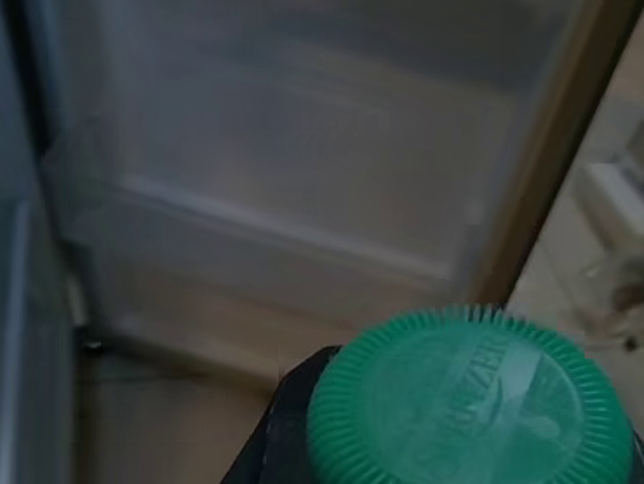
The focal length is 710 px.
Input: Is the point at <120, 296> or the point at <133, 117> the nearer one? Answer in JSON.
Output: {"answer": "point at <133, 117>"}
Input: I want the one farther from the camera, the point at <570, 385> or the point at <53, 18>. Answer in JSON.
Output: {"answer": "point at <53, 18>"}
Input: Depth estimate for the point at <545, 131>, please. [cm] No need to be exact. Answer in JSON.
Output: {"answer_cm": 63}
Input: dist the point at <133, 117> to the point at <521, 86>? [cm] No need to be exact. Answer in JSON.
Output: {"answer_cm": 40}
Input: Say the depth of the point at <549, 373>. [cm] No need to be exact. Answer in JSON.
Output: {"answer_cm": 7}
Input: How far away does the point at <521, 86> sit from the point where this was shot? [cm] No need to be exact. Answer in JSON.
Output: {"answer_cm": 64}
